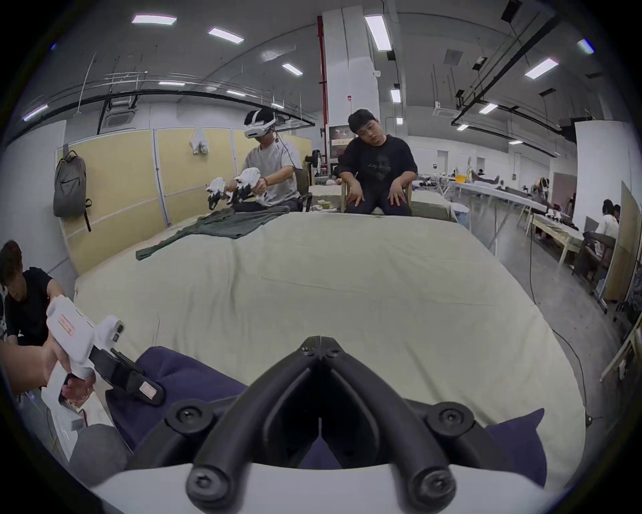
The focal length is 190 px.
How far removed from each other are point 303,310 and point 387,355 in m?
0.176

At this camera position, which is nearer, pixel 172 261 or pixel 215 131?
pixel 172 261

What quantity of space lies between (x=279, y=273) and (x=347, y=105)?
419.5 cm

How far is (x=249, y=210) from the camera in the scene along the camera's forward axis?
1.338m

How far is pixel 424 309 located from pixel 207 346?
413 mm

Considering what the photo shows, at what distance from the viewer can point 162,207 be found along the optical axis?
1.272 meters

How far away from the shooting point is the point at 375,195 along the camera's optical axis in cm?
135.5

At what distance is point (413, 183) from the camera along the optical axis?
3.455 m

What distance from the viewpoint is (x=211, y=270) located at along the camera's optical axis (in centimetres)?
52.0

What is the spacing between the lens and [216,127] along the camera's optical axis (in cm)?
160.0

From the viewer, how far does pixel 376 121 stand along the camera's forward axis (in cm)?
104.4

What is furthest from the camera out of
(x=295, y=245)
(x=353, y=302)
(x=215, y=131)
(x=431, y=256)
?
(x=215, y=131)

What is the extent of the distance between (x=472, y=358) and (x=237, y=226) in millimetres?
1020

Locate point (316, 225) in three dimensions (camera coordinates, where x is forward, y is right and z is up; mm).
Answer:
(870, -22, 149)

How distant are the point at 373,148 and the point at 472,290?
121.5cm

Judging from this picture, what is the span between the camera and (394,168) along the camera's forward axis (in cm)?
125.1

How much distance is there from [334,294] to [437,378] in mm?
258

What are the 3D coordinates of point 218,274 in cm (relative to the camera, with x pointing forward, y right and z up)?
(49.4, -29.6, -4.9)

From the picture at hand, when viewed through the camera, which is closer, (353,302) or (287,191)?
(353,302)

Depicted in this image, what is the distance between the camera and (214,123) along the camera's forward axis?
258.85 inches

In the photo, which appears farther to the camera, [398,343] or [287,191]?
[287,191]

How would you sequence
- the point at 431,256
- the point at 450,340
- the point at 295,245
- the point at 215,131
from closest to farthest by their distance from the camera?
the point at 450,340, the point at 431,256, the point at 295,245, the point at 215,131

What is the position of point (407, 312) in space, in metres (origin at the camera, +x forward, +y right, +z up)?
(0.334, 0.166, -0.106)
